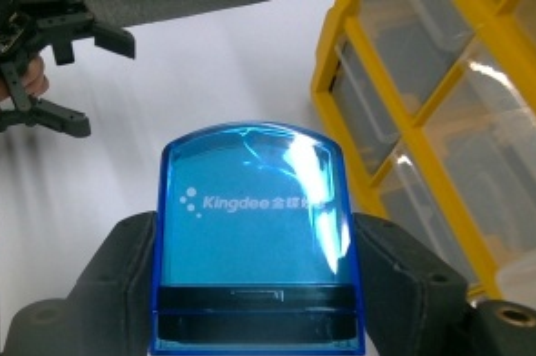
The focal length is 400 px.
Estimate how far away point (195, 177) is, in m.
0.090
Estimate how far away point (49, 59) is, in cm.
48.2
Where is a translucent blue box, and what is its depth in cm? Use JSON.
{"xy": [257, 295], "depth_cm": 8.4}
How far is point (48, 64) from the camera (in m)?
0.479
